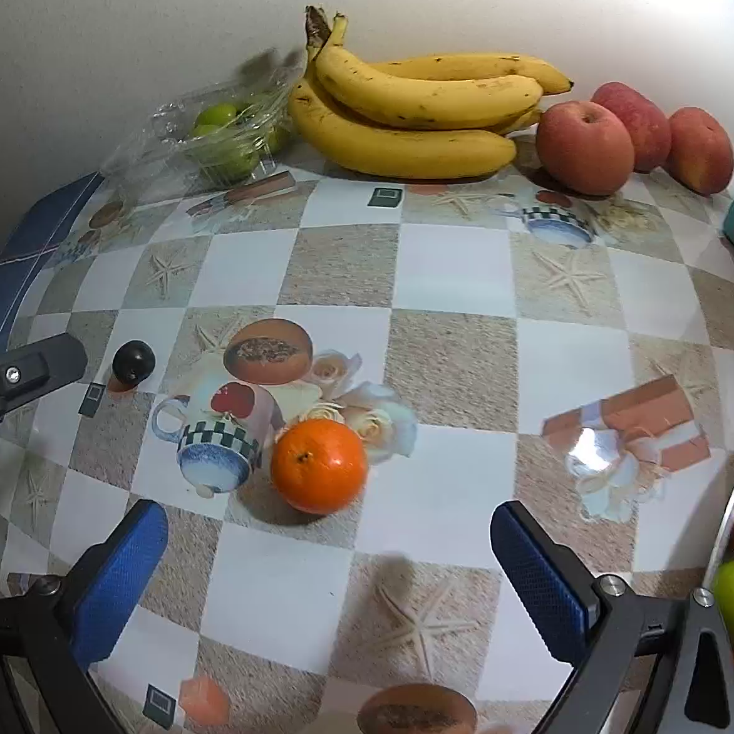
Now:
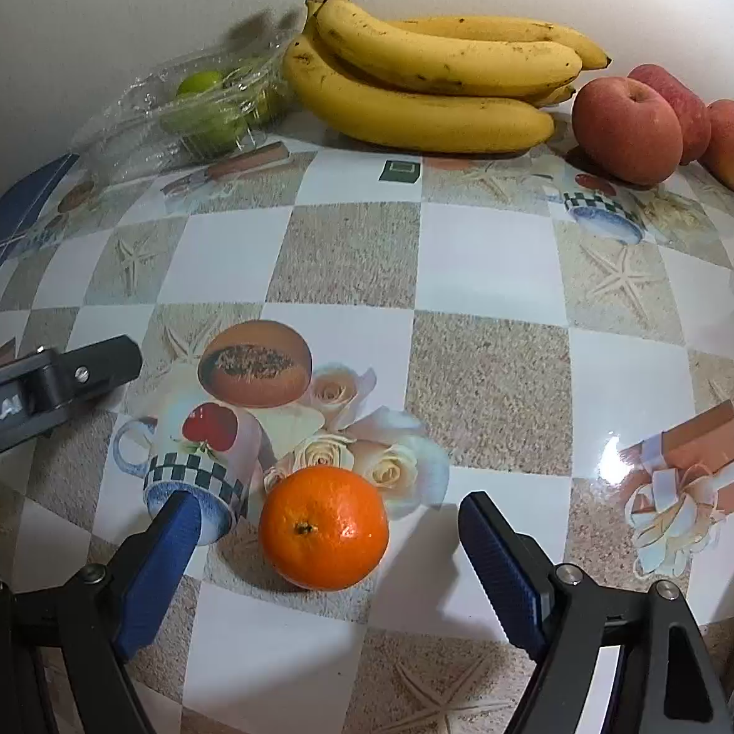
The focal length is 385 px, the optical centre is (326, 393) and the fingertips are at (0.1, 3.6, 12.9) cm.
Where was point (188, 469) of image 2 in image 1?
[215, 433]
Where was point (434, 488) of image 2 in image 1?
[405, 440]
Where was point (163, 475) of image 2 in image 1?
[194, 439]
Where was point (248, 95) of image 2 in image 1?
[260, 133]
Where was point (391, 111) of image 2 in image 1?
[377, 146]
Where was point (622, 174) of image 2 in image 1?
[578, 188]
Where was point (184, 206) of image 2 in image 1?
[208, 227]
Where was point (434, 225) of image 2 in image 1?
[410, 241]
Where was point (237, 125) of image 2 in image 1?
[251, 157]
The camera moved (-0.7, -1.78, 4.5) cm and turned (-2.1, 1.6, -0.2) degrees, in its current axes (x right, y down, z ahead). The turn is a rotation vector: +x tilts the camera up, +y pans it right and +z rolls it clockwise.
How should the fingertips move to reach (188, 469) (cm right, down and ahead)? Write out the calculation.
Same point in image 1: (215, 433)
Lens distortion: small
Without the rotation = (215, 433) rotated by (2.1, -1.6, 0.2) degrees = (204, 419)
Disparity in y = 419 - 469 = -50 px
Pixels from centre = 419 - 393 = 26 px
Depth = (focal length × move down - pixels from centre × move ahead) / disparity = (385 × (-1.78) - 26 × 4.5) / (-50) = (-685.3 - 117) / (-50) = -802.3 / (-50) = 16.0 cm
Right of the camera ≈ -6.1 cm
Down from the camera ≈ 3.3 cm
Offset = (right, down, depth) - fingertips = (-6.1, 3.3, 16.0) - (0.1, 3.6, 12.9) = (-6.2, -0.3, 3.1) cm
Between the fingers? no
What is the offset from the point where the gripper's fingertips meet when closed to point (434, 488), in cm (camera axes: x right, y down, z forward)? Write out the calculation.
Same point in image 1: (405, 440)
Lens distortion: small
Without the rotation = (405, 440) rotated by (2.1, -1.6, 0.2) degrees = (393, 426)
Disparity in y = 426 - 488 = -62 px
Pixels from centre = 426 - 393 = 33 px
Depth = (focal length × move down - pixels from centre × move ahead) / disparity = (385 × (-1.78) - 33 × 4.5) / (-62) = (-685.3 - 148.5) / (-62) = -833.8 / (-62) = 13.4 cm
Right of the camera ≈ 4.0 cm
Down from the camera ≈ 3.5 cm
Offset = (right, down, depth) - fingertips = (4.0, 3.5, 13.4) - (0.1, 3.6, 12.9) = (3.9, -0.1, 0.5) cm
Between the fingers? maybe
